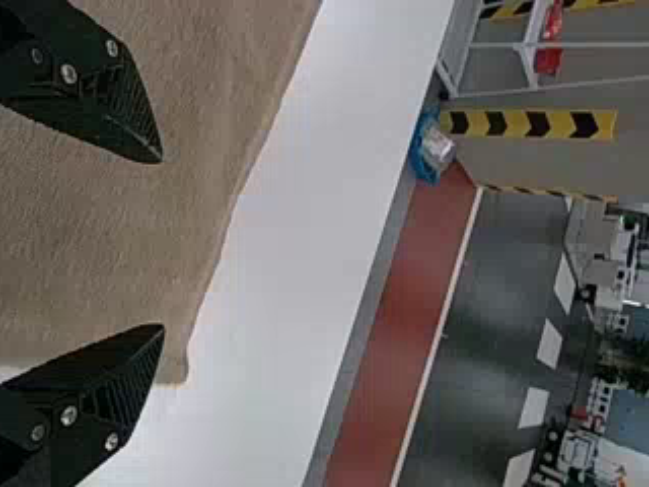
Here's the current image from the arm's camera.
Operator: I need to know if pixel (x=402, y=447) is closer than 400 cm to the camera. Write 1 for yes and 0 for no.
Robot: 1
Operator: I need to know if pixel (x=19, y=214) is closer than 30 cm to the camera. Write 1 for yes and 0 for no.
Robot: 1
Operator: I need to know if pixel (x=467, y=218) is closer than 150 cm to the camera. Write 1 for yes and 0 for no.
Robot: 0
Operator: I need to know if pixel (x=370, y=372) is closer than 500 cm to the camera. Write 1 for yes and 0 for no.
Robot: 1
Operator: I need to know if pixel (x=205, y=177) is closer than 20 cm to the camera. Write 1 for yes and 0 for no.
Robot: 0
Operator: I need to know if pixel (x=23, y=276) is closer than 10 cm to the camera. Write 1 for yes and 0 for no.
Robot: 0
